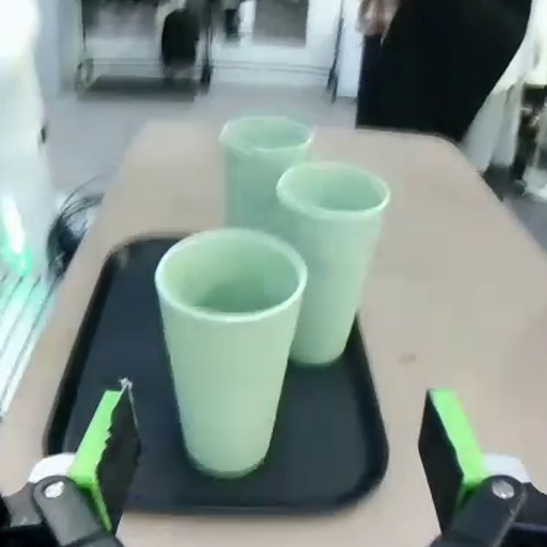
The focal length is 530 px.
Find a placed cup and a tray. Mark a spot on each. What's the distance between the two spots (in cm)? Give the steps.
Placed cup: at (229, 283), depth ~ 35.8 cm
Tray: at (327, 458), depth ~ 38.1 cm
Gap in the image plane ~ 15.3 cm
Depth gap = 38.1 - 35.8 = 2.3 cm
Distance = sqrt(gap in the image plane**2 + depth gap**2) = sqrt(15.3**2 + 2.3**2) = 15.5 cm
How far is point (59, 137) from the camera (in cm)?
313.8
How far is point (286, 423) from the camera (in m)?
0.409
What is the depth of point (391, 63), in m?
1.587
